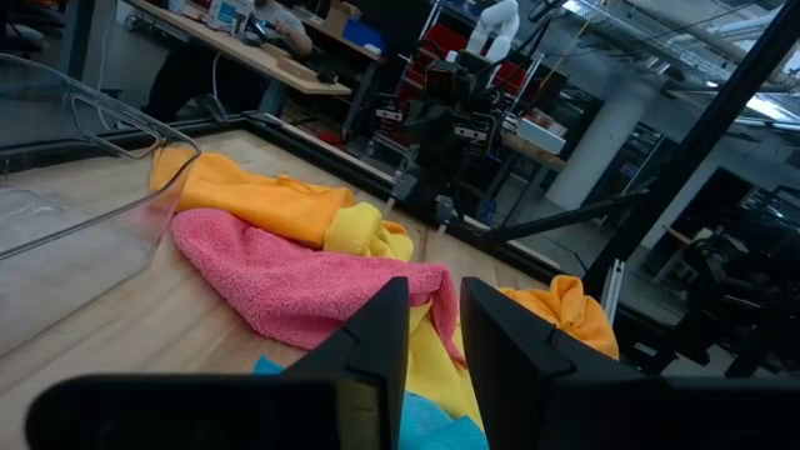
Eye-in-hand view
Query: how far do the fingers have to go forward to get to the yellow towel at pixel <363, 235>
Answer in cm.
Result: roughly 33.9 cm
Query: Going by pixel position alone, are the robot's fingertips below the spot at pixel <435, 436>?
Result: no
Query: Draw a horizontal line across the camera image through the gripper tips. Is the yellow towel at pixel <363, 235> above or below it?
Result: above
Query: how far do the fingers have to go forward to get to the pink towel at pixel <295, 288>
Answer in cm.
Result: roughly 20.5 cm
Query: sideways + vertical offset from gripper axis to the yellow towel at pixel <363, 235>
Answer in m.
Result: 0.058 m left; 0.111 m down
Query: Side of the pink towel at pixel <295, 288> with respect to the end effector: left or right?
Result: left
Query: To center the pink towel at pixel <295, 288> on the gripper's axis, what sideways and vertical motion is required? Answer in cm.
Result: 10.1 cm left; 10.7 cm down
